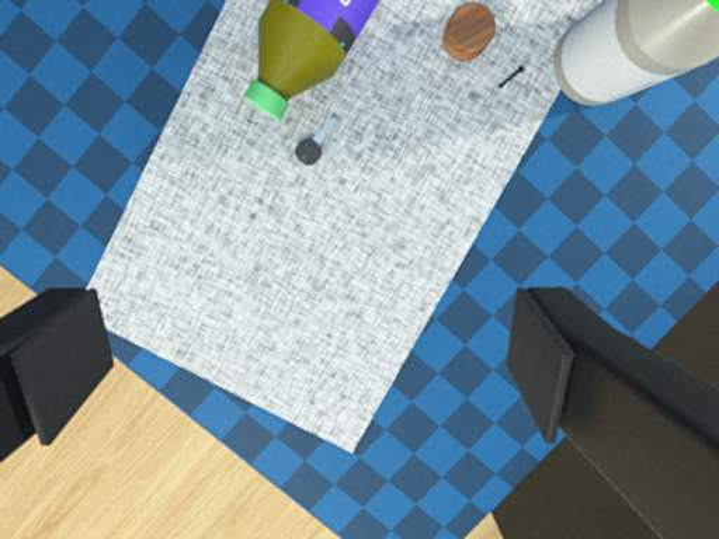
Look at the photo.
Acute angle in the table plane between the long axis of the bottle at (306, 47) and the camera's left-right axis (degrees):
58
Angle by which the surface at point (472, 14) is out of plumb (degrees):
90
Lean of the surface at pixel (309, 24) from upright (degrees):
78
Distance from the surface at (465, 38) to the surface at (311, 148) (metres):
0.138
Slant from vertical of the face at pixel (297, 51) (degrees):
56
